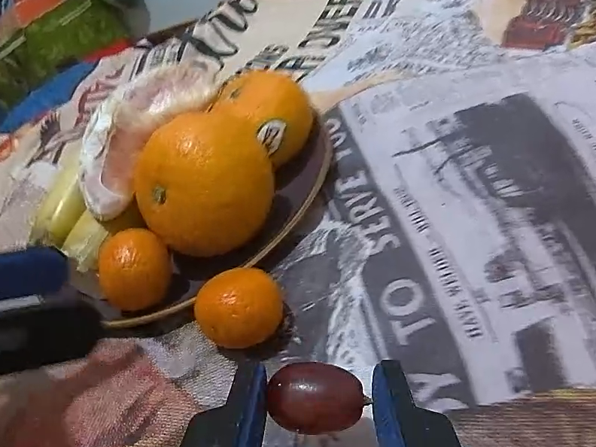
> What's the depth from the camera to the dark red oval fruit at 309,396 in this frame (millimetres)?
119
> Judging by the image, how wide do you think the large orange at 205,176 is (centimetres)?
6.2
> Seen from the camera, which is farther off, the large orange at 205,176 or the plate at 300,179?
plate
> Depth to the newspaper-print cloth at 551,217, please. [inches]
7.5
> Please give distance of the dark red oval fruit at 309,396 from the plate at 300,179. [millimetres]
142
